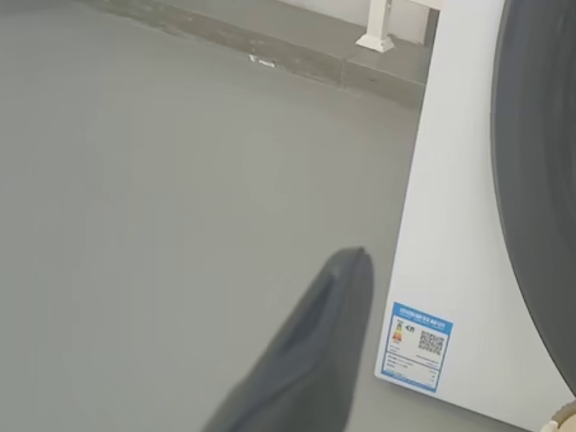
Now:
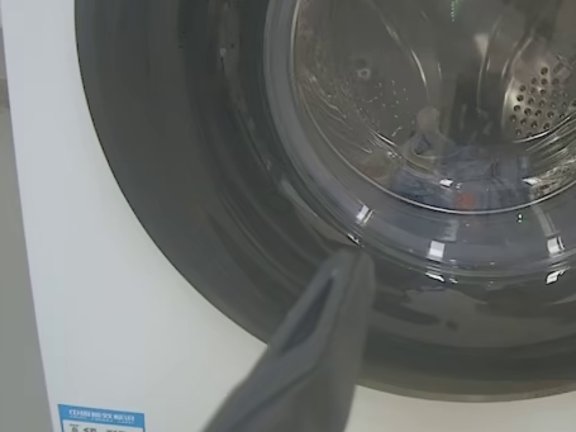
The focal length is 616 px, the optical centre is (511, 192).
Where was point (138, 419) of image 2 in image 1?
[447, 327]
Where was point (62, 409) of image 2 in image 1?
[396, 306]
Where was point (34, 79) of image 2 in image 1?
[450, 52]
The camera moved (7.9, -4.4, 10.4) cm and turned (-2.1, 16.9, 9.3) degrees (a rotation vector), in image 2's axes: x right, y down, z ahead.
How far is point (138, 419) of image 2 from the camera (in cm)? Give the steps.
Same point in image 1: (447, 327)
Lens distortion: too large to triangulate
Depth by eye ~ 52.5 cm
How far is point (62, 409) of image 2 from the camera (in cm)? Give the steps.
Same point in image 1: (396, 306)
Lens distortion: too large to triangulate
Depth by eye ~ 51.5 cm
